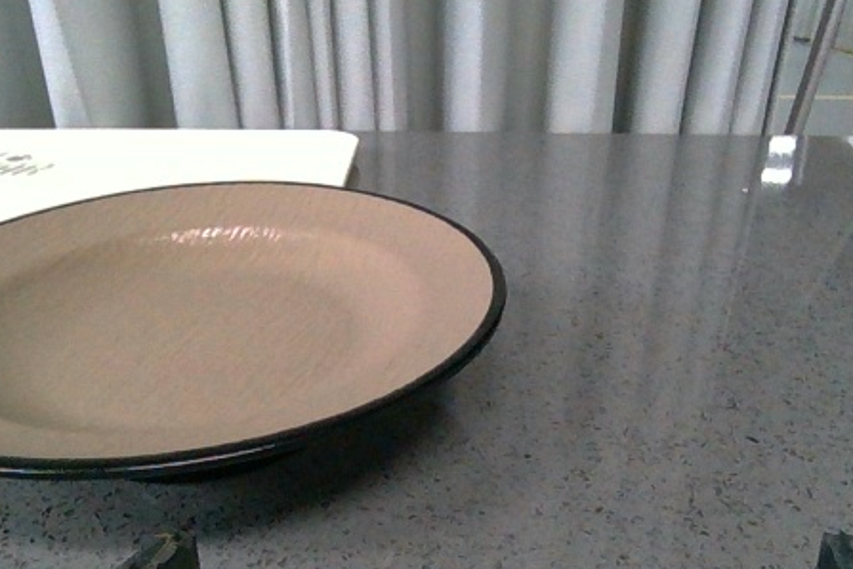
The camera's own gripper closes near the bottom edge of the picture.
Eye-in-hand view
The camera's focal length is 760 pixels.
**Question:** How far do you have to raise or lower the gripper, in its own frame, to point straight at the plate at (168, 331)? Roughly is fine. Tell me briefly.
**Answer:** Move the gripper 6cm down.

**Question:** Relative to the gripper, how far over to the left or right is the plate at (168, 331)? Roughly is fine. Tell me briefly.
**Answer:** Roughly 11cm left.

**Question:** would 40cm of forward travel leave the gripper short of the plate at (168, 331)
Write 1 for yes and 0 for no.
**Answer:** 0

